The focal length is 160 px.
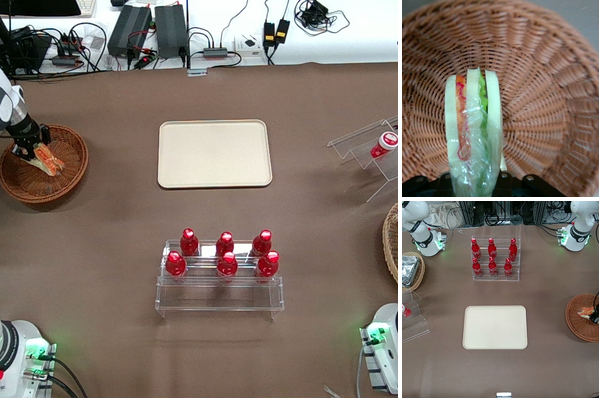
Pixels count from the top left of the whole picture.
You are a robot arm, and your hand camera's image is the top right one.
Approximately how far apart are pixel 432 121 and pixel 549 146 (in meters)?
0.17

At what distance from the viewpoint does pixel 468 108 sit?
15.8cm

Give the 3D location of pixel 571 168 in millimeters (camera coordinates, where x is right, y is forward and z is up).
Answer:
(92, 204, -92)

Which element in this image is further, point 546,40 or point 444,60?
point 444,60

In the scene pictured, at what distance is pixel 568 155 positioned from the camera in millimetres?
210

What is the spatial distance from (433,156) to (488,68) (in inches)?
5.89

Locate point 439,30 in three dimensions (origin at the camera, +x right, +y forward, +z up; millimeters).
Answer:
(-62, 164, 70)

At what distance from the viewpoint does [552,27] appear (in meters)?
0.15

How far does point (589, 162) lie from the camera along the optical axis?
0.19 meters

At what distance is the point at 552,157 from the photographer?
0.22 meters

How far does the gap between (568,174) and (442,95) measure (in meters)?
0.19

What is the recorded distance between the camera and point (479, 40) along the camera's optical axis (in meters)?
0.19

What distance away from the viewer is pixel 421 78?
0.672ft

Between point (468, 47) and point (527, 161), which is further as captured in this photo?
point (527, 161)

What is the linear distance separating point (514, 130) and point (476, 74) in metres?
0.09

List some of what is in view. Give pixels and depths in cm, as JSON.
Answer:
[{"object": "sandwich", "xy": [474, 123], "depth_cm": 15.0}]

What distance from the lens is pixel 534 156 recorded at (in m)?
0.22
